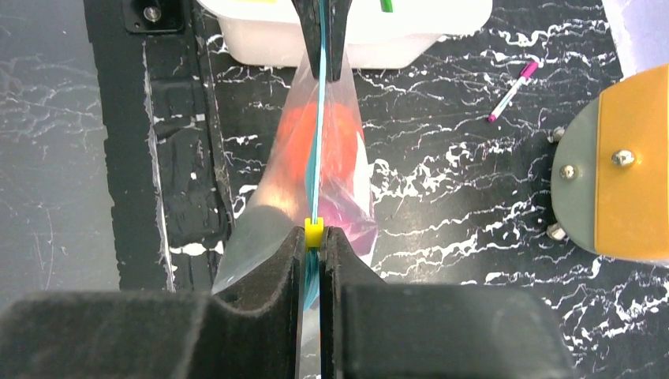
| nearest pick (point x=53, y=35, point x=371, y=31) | point x=371, y=31 |
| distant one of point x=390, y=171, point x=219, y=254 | point x=390, y=171 |
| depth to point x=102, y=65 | 16.3 inches |
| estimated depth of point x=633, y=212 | 15.1 inches |
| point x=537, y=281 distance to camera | 19.8 inches |
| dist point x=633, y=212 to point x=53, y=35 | 27.9 inches |
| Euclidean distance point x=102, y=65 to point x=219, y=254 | 10.7 inches |
